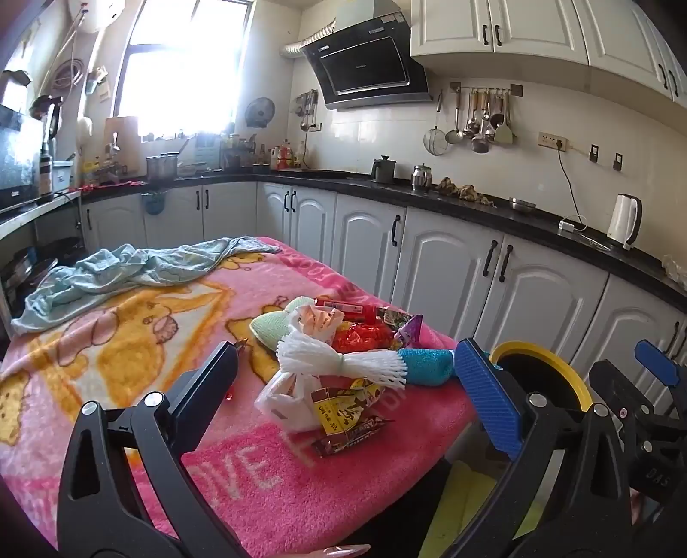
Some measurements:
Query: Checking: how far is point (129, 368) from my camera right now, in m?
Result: I'd estimate 0.262 meters.
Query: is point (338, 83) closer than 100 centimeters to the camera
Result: No
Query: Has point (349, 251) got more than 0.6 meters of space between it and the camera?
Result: Yes
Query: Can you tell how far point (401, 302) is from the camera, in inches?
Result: It's 43.6 inches away.
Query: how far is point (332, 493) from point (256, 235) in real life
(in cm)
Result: roughly 191.1 centimeters
